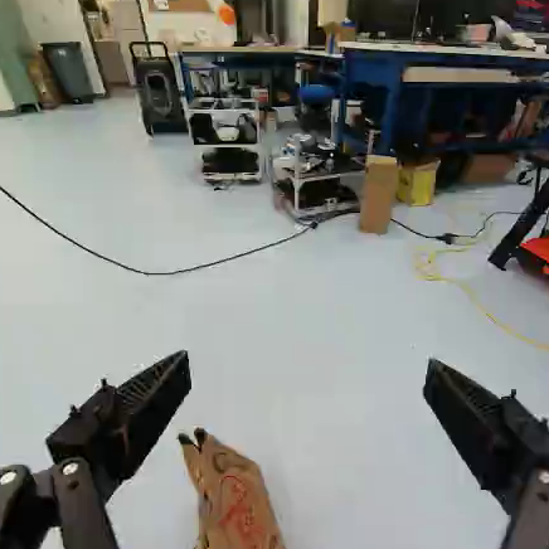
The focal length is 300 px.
Which side of centre, right or left, is the only one the tall cardboard box seen at (379,193) is absent from?
Left.
If this image were projected onto a see-through screen, is the tall cardboard box seen at (379,193) on the right or left for viewers on the projector's side?
Right.
